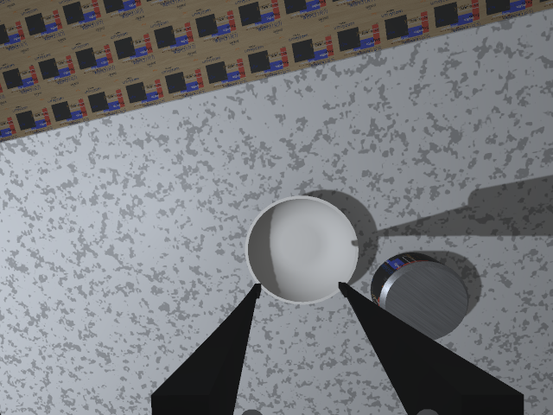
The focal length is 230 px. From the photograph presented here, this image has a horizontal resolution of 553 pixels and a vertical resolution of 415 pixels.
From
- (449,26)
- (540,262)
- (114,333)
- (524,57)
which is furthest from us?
(449,26)

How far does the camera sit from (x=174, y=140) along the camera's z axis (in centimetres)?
25.3

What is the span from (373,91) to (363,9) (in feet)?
2.96

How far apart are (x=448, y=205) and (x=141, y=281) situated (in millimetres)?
364

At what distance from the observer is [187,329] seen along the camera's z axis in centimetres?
28.4

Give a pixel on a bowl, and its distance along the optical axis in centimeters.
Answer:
[301,250], 25.5 centimeters

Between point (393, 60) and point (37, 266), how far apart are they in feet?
1.57

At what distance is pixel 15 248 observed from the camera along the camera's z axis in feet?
0.94

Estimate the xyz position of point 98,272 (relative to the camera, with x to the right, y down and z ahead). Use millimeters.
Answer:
(-222, 81, 282)

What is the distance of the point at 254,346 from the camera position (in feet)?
0.92

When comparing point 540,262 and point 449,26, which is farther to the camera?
point 449,26

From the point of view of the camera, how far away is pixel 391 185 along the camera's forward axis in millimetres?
243

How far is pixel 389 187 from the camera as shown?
24.3 centimetres

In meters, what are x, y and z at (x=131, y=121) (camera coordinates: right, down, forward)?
(-0.162, -0.096, 0.254)

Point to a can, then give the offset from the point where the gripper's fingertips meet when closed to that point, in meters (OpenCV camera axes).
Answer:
(421, 293), offset (0.126, 0.033, 0.072)

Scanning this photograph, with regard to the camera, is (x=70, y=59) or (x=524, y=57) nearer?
(x=524, y=57)

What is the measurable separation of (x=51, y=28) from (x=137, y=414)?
141.2 centimetres

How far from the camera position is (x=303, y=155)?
245mm

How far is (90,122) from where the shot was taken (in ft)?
0.84
